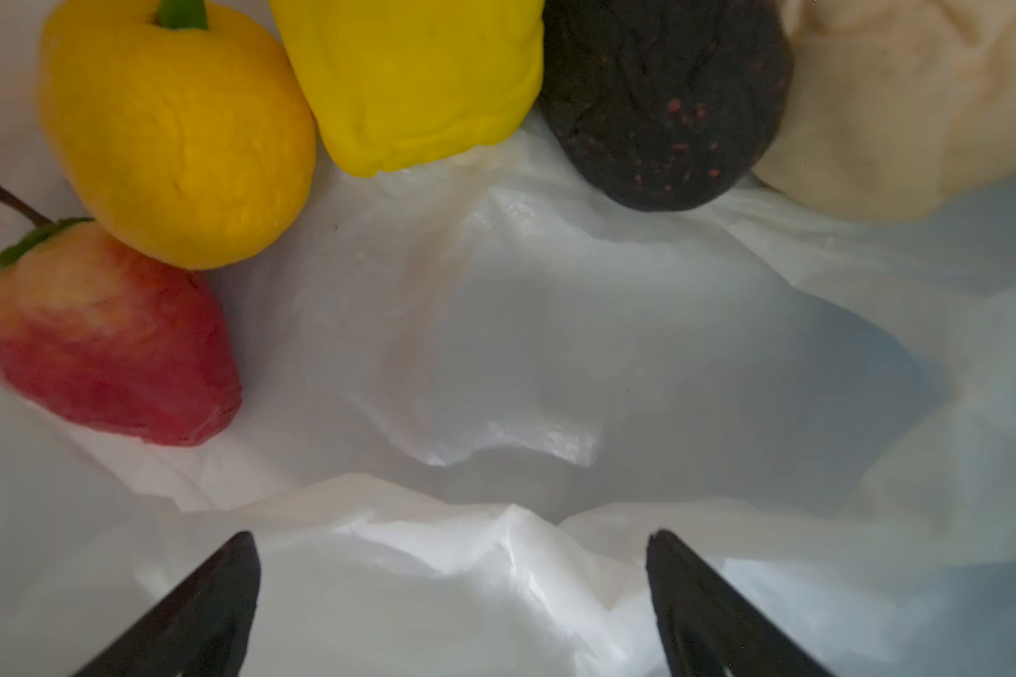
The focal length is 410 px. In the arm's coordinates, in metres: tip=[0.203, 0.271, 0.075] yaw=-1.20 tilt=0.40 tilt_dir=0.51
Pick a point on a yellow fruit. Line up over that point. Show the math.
Yellow fruit: pixel (414, 43)
Going straight down, the gripper lands at: (457, 449)
Offset right in the picture ≈ -0.007 m
Offset up in the picture ≈ 0.108 m
Picture right, in the arm's axes = (cos(yaw), sin(yaw)) = (cos(-1.20), sin(-1.20)) = (0.362, -0.932)
Picture up, in the arm's axes = (-sin(yaw), cos(yaw)) = (0.932, 0.362)
Move = offset right × picture right + offset up × picture up = -0.007 × (0.362, -0.932) + 0.108 × (0.932, 0.362) = (0.098, 0.046) m
Goal = tip + move = (0.203, 0.271) + (0.098, 0.046) = (0.301, 0.317) m
Distance to move = √(0.098² + 0.046²) = 0.108 m
Lined up before the move (within 0.02 m)? 0.108 ≥ 0.02, so no
